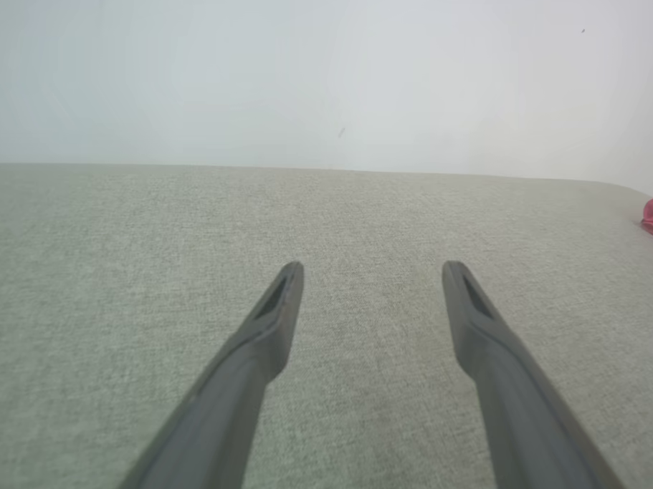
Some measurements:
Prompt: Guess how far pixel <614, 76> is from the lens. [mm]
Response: about 580 millimeters

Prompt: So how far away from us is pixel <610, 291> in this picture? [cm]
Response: about 21.4 centimeters

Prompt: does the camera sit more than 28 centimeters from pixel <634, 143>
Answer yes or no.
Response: yes

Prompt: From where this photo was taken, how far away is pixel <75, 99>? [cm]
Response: about 41.4 centimeters

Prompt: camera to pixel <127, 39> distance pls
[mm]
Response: about 399 millimeters

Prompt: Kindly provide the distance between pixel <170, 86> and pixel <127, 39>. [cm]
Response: about 5.8 centimeters

